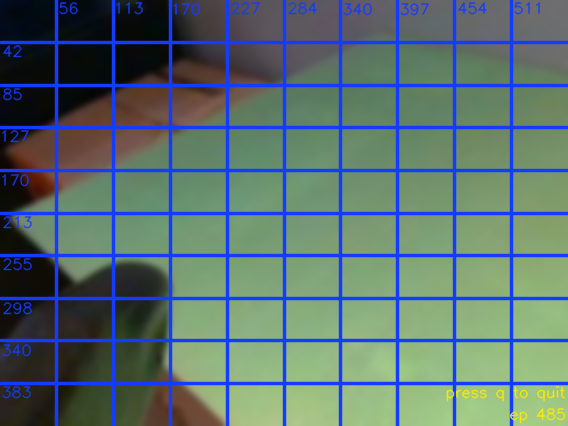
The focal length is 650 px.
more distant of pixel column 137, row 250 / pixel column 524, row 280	Pixel column 137, row 250
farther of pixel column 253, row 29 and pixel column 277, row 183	Pixel column 253, row 29
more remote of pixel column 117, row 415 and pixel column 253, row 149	Pixel column 253, row 149
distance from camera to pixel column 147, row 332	9.1 cm
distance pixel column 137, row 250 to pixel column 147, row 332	38.8 cm
